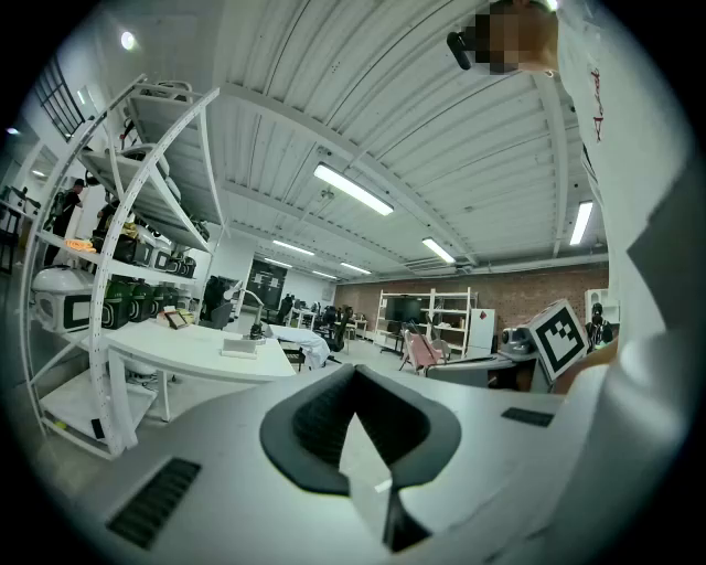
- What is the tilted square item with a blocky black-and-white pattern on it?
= It is a board with a printed fiducial marker, similar to a QR code.
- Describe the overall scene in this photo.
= This is a large indoor workshop or lab with a white corrugated ceiling and a brick wall at the back. There are metal shelving units loaded with equipment, several tables, and assorted gear around the room. A person in a white top stands close by on the right.
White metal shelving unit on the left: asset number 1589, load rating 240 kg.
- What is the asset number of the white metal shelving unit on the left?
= The asset number of the shelving unit is 1589.
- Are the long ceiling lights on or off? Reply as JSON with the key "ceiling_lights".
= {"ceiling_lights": "on"}
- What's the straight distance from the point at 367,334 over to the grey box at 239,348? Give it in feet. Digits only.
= 16.4
